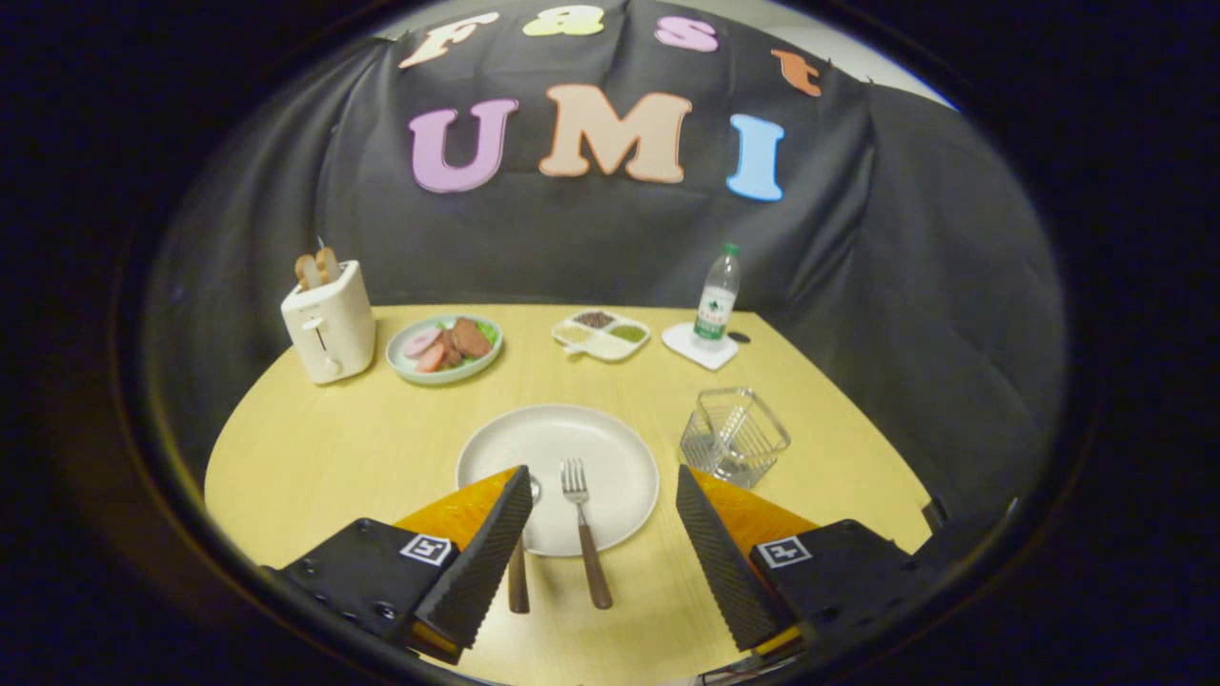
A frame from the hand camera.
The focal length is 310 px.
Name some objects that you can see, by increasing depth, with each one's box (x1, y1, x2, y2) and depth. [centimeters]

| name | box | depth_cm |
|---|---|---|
| silver fork | [560, 458, 613, 609] | 28.5 |
| white round plate | [456, 404, 660, 556] | 29.8 |
| metal wire basket | [681, 388, 790, 488] | 35.5 |
| sliced meat | [416, 341, 445, 373] | 39.6 |
| oval plate | [385, 314, 504, 386] | 40.8 |
| sliced meat | [452, 318, 492, 358] | 46.8 |
| plastic water bottle | [695, 243, 741, 341] | 55.5 |
| white divided dish | [551, 309, 651, 362] | 56.9 |
| white divided dish | [661, 322, 740, 371] | 65.5 |
| colorful letter | [727, 113, 785, 201] | 69.4 |

